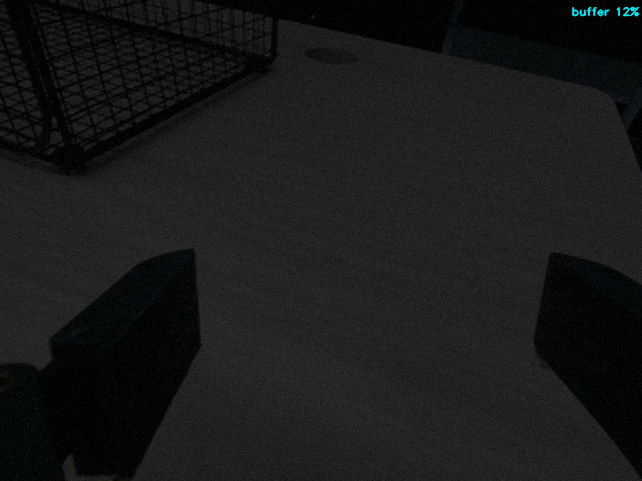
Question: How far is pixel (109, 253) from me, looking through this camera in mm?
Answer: 179

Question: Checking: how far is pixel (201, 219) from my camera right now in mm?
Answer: 201

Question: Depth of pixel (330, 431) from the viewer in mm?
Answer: 130

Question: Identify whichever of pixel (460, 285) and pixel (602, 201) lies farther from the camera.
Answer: pixel (602, 201)

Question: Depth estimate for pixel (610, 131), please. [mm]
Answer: 334

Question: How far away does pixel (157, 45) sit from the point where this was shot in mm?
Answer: 370

